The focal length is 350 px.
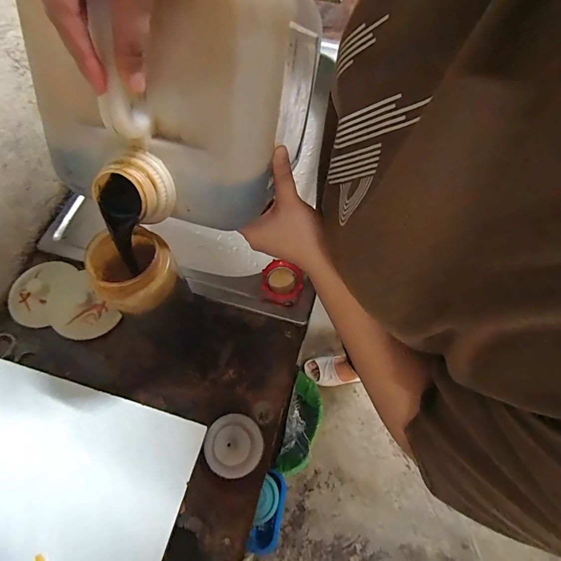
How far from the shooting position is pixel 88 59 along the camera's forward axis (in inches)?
8.00

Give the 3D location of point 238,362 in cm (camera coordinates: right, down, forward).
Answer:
(-5.4, 10.5, 44.8)

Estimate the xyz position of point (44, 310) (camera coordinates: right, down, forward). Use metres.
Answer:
(-0.311, 0.039, 0.459)

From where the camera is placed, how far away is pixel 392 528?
114.6 centimetres

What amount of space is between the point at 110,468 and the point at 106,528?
0.171 feet

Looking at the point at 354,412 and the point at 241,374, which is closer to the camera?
the point at 241,374

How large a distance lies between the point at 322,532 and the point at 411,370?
1092 mm

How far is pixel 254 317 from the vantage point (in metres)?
0.472

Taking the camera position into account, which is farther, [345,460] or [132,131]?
[345,460]

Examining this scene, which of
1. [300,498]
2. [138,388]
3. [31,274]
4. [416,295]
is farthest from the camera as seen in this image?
[300,498]

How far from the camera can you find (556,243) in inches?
5.53

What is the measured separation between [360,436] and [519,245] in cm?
125.8

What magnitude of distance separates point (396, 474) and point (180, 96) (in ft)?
4.388

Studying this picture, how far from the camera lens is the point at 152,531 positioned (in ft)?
1.105

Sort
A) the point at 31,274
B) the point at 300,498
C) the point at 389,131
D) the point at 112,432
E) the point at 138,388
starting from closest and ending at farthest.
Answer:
the point at 389,131 → the point at 112,432 → the point at 138,388 → the point at 31,274 → the point at 300,498

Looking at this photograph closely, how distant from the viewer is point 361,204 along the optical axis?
242 mm

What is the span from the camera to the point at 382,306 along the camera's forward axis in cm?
24.0

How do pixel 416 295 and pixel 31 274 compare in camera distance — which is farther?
pixel 31 274

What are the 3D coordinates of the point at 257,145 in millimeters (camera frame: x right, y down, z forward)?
(-18, -105, 273)

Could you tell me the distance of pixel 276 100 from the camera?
259mm

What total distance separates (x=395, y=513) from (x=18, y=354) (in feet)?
4.026

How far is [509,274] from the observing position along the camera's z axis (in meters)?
0.157

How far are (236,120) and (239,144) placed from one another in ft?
0.057
